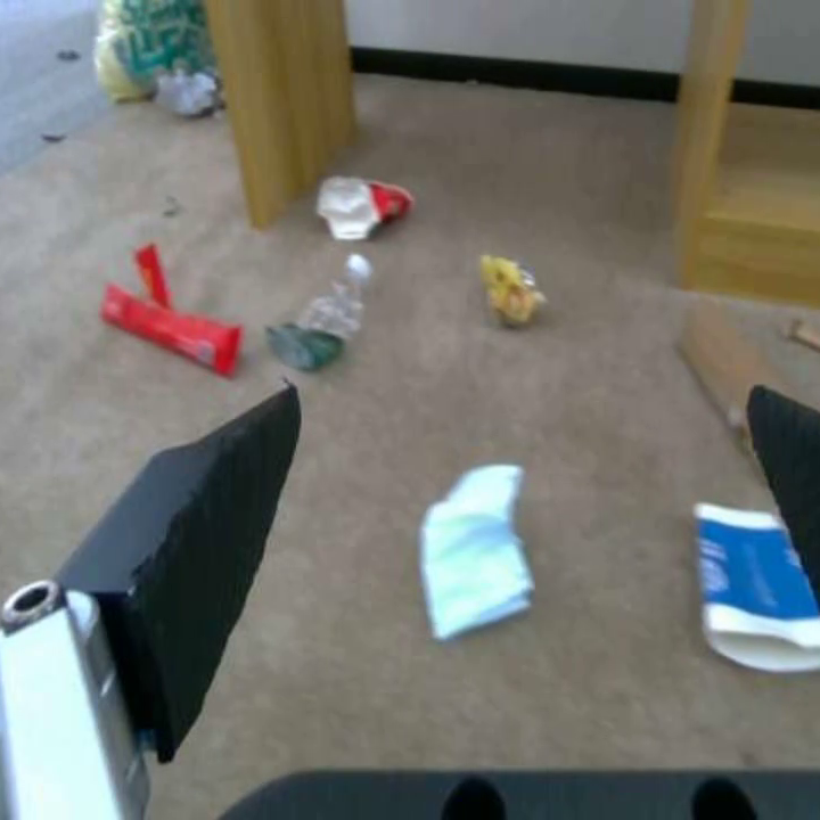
Does the blue mask stretch wider than 40 mm? Reply YES or NO.
Answer: YES
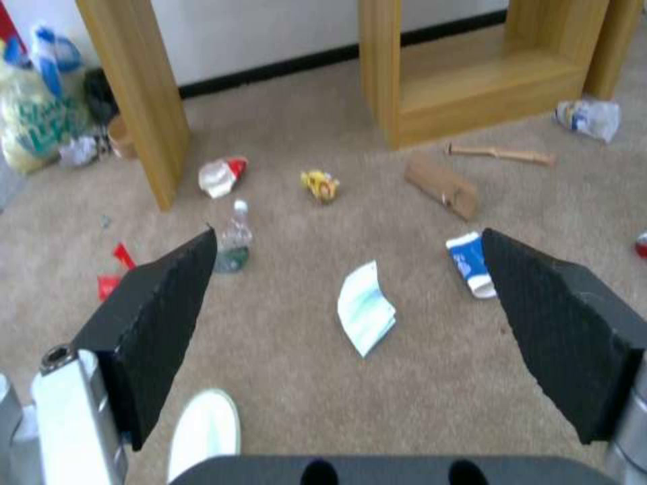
Does the mask stretch wider than 50 mm? Reply YES or NO.
Answer: YES
